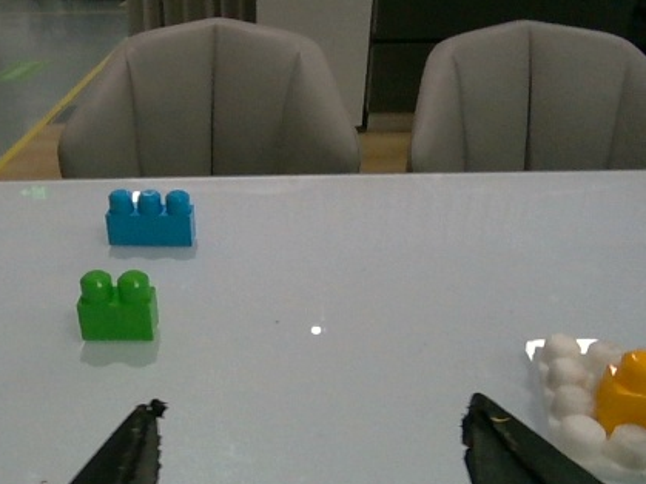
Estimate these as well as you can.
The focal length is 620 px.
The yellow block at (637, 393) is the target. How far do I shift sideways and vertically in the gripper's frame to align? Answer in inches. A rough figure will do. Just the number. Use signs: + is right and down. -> [10, 8]
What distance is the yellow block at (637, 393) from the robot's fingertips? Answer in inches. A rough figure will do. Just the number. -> 16
